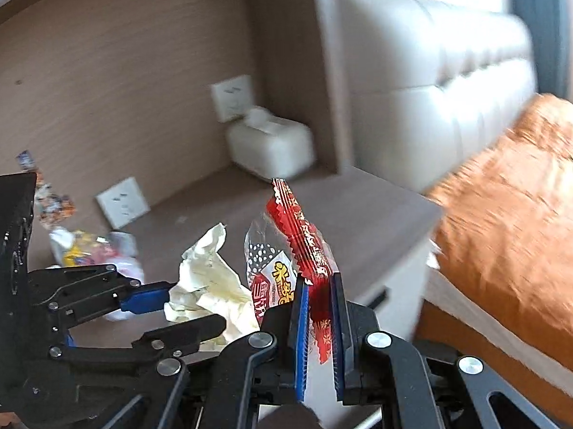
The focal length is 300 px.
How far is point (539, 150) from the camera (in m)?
1.02
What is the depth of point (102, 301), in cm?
14.6
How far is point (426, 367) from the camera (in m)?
0.07
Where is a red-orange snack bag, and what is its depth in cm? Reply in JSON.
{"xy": [271, 273], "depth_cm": 14.4}
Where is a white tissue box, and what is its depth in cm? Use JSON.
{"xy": [273, 147], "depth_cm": 49.6}
